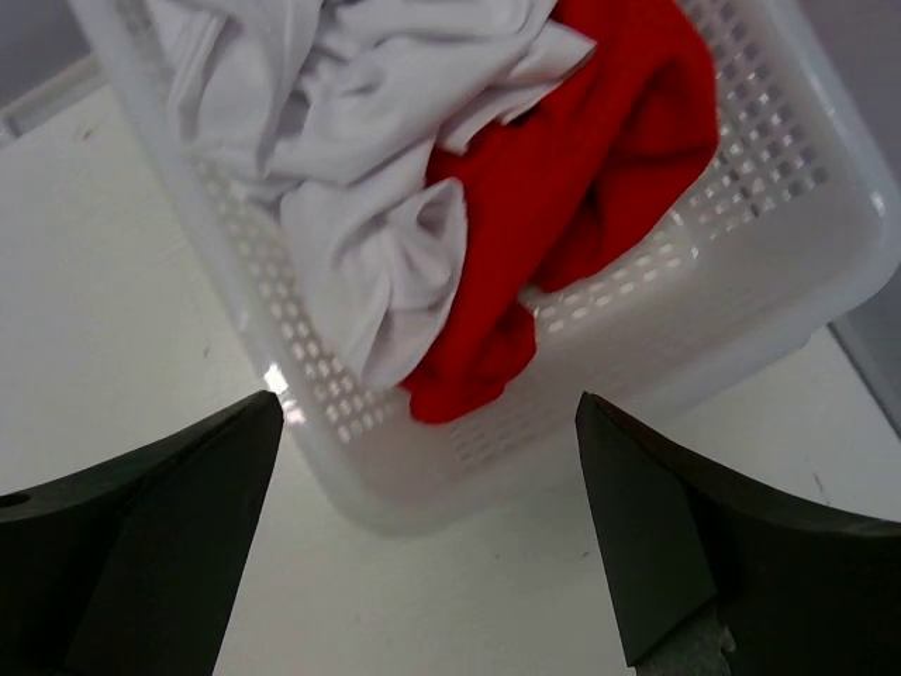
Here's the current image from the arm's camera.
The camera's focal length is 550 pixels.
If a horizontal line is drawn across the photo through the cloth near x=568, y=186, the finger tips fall below it.
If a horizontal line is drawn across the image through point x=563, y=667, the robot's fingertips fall above it.
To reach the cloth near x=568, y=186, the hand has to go right.
